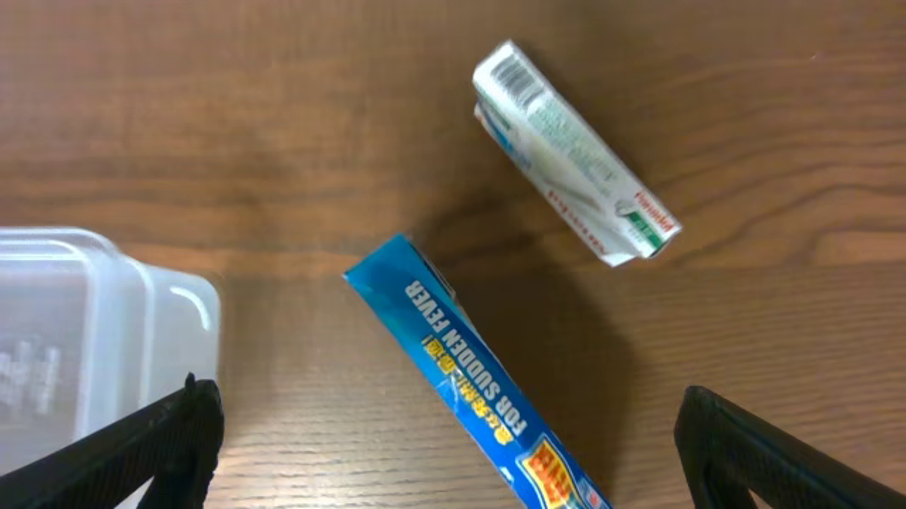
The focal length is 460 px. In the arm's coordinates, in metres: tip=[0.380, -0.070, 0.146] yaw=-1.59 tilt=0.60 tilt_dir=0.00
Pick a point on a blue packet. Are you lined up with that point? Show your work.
Blue packet: at (394, 277)
Going straight down, the gripper lands at: (451, 391)
Error right in the picture ≈ -0.019 m
Error up in the picture ≈ 0.036 m
Picture right, in the arm's axes = (cos(yaw), sin(yaw)) = (cos(-1.59), sin(-1.59)) = (-0.019, -1.000)
Picture up, in the arm's axes = (-sin(yaw), cos(yaw)) = (1.000, -0.019)
Move = error right · picture right + error up · picture up = -0.019 · (-0.019, -1.000) + 0.036 · (1.000, -0.019) = (0.036, 0.018) m
Goal = tip + move = (0.380, -0.070) + (0.036, 0.018) = (0.416, -0.052) m
Distance to move = √(0.036² + 0.018²) = 0.040 m
Lined up (within 0.02 m)? 0.040 ≥ 0.02, so no
